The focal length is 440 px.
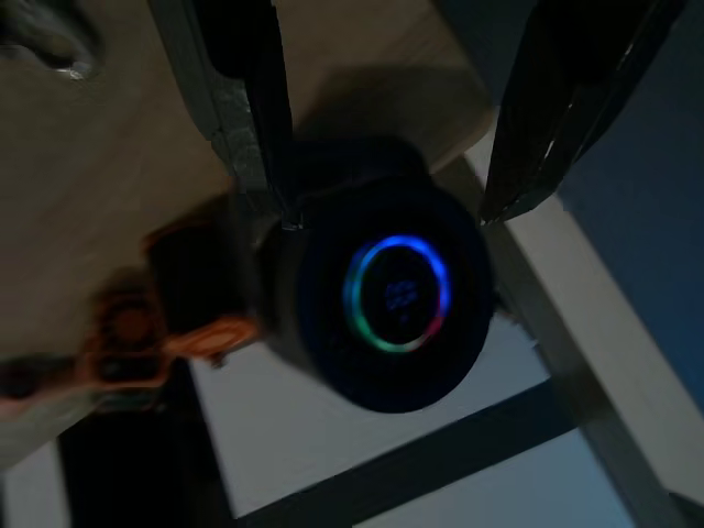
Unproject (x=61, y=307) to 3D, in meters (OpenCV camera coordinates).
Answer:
(-0.255, 0.031, 0.379)

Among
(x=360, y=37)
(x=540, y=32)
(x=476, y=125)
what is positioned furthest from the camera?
(x=476, y=125)

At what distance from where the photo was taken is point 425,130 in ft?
1.082

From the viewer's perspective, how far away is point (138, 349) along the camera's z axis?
1.239ft

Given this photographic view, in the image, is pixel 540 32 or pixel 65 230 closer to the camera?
pixel 540 32

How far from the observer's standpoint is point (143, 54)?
0.646 feet

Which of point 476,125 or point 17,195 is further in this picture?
point 476,125

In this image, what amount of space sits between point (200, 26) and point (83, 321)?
0.437 m

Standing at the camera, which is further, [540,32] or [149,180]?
[149,180]

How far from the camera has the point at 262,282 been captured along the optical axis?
0.274 meters

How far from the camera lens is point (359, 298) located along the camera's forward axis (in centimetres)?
28.1

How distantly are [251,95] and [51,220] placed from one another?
27.5cm

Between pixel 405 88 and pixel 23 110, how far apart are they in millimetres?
207

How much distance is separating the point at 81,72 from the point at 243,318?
0.617 ft

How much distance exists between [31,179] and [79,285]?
14.2 cm

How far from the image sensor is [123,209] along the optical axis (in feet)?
0.965

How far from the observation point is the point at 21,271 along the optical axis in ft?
1.027

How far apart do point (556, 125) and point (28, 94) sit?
22.6cm

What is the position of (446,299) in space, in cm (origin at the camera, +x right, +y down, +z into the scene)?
(6.7, 1.9, 30.9)

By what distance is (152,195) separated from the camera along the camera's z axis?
0.955 ft

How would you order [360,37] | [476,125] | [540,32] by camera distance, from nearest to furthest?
[540,32], [360,37], [476,125]

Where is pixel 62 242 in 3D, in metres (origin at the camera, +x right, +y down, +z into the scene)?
(-0.202, -0.021, 0.301)

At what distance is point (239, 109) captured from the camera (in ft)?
0.226
